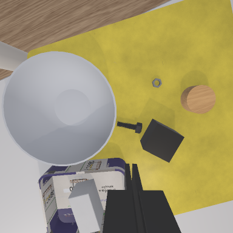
Which would the camera see as farther away: the bin at (64, 185) or the block at (161, 141)? Answer: bin
From this vantage point, how far off is the box at (86, 206)? Give it in centimetres. Roughly is fine. Digits only. Answer: 30
How much distance separates the camera from the bowl at (59, 108)? Give it in centimetres. Roughly is fine. Digits only. Answer: 33
